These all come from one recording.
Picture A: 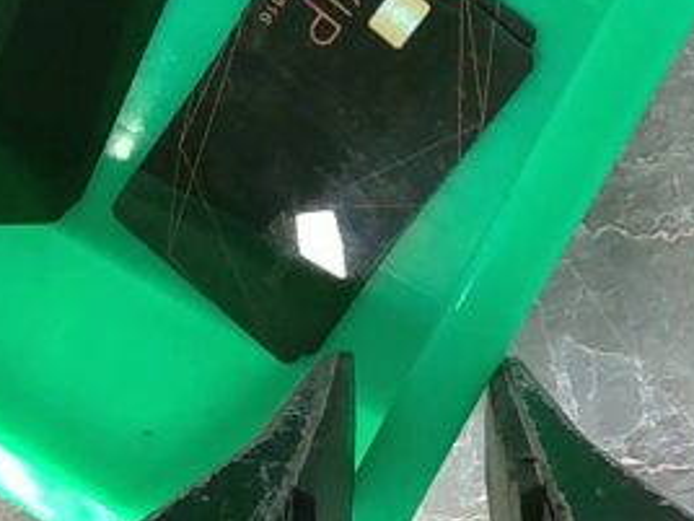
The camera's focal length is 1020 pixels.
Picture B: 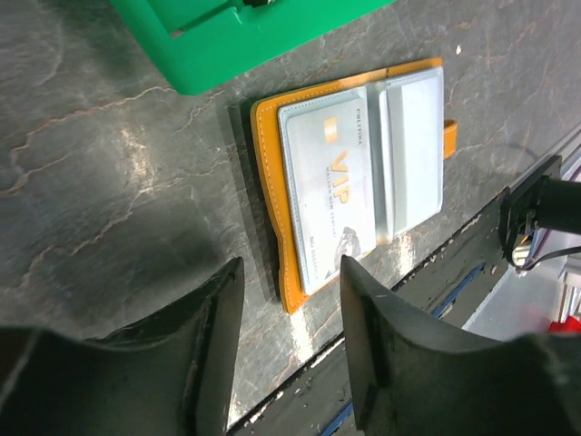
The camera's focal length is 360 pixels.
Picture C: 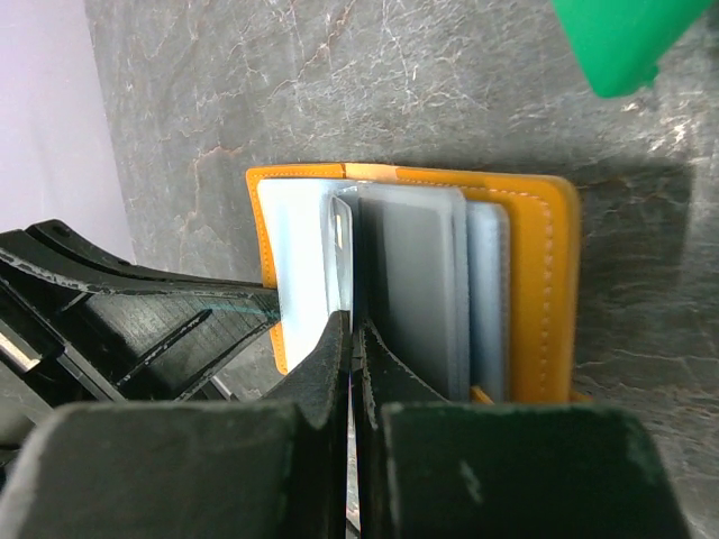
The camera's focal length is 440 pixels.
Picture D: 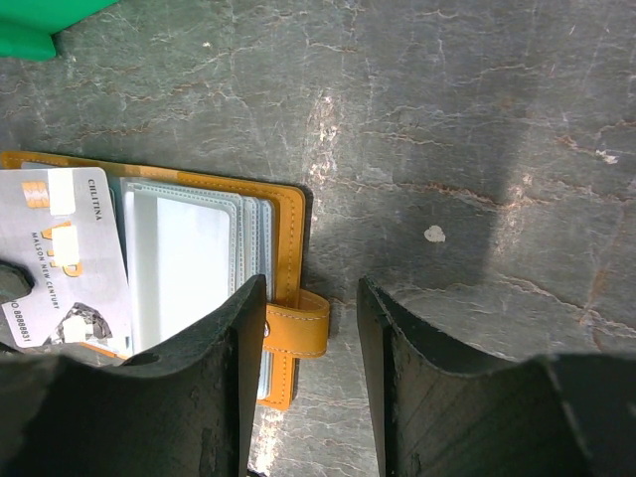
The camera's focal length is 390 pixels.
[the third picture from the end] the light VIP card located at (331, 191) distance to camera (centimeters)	17.6
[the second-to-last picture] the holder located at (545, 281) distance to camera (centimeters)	9.2
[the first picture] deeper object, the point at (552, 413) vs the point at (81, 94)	point at (81, 94)
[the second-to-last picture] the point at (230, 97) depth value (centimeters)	22.5
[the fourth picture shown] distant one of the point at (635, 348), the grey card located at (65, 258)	grey card located at (65, 258)
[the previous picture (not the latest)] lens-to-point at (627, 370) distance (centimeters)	9.7
